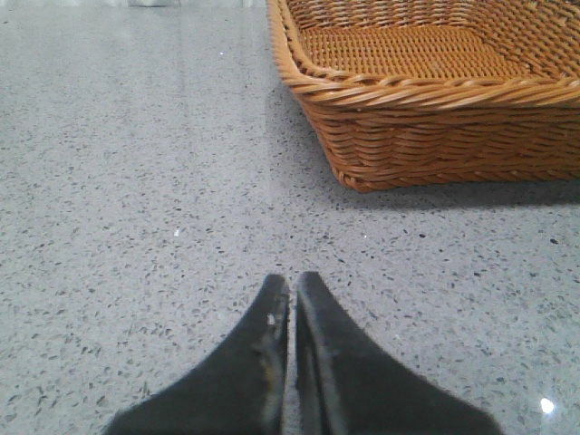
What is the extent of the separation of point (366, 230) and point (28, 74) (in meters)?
0.32

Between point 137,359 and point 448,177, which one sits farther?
point 448,177

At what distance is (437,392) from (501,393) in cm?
10.0

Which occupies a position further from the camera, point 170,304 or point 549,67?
point 549,67

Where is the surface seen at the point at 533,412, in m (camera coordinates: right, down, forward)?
(0.075, 0.066, 0.139)

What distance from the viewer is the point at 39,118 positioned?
1.007 ft

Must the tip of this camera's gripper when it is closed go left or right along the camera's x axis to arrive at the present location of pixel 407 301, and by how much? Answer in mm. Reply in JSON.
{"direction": "right", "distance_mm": 46}

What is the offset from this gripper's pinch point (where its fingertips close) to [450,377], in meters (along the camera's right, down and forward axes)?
(0.053, 0.026, 0.032)

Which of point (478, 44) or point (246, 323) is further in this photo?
point (478, 44)

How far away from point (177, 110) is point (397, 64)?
0.18 meters

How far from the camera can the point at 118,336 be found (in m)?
0.16

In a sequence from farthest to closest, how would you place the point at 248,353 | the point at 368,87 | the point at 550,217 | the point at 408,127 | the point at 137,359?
1. the point at 550,217
2. the point at 408,127
3. the point at 368,87
4. the point at 137,359
5. the point at 248,353

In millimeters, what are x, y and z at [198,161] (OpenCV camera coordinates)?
(-54, -22, 260)

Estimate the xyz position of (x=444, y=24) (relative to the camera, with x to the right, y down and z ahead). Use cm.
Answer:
(15.9, -18.1, 46.5)

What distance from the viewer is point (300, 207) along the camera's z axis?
0.22m

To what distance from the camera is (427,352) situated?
157 millimetres

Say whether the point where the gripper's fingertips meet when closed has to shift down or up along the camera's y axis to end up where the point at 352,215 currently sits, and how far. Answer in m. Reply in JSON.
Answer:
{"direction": "up", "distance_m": 0.025}

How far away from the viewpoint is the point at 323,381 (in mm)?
65

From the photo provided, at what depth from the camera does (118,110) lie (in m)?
0.32

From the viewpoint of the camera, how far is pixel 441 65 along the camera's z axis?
36.7 cm

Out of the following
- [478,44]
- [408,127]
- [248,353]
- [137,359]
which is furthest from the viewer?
[478,44]

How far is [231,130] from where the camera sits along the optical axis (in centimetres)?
29.2

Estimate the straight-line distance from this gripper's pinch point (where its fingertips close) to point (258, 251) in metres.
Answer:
0.08

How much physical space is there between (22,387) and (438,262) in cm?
16.1

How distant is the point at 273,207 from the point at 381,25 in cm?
31.1

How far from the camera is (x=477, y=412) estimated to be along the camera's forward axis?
0.06m

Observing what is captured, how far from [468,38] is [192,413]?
0.45m
